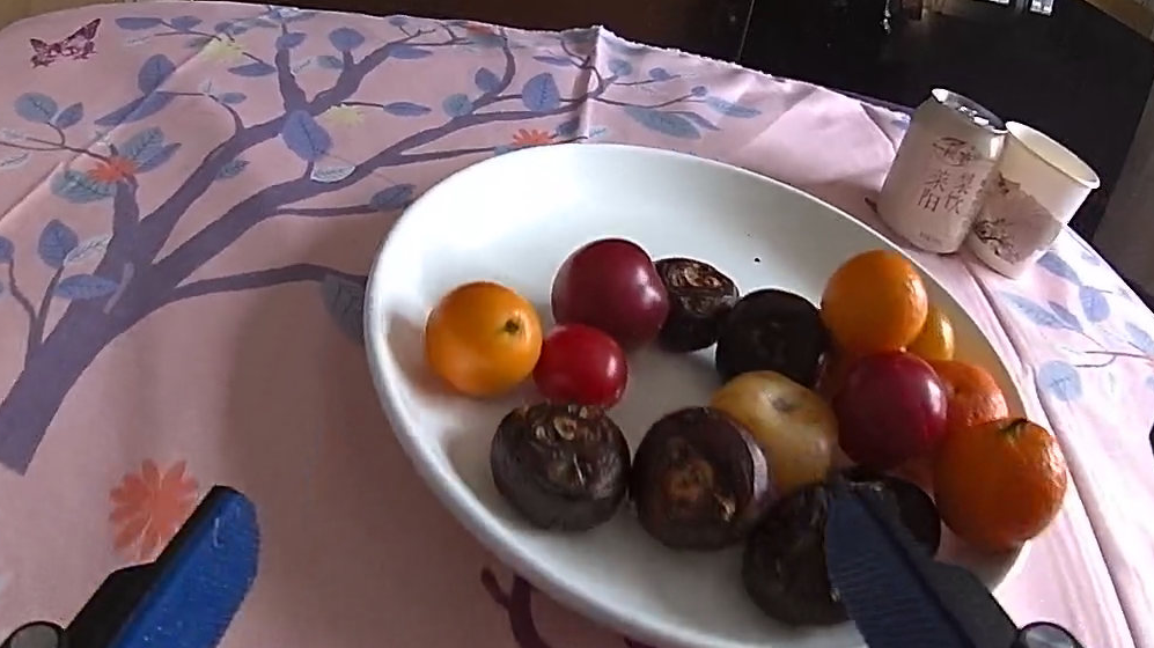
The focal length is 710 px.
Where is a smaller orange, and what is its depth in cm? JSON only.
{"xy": [482, 338], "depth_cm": 21.0}
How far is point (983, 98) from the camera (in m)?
1.077
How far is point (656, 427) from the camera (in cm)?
19.5
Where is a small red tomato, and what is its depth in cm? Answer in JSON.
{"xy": [585, 365], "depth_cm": 21.7}
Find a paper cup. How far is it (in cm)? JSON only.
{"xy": [1042, 182], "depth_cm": 34.6}
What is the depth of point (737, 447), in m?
0.184
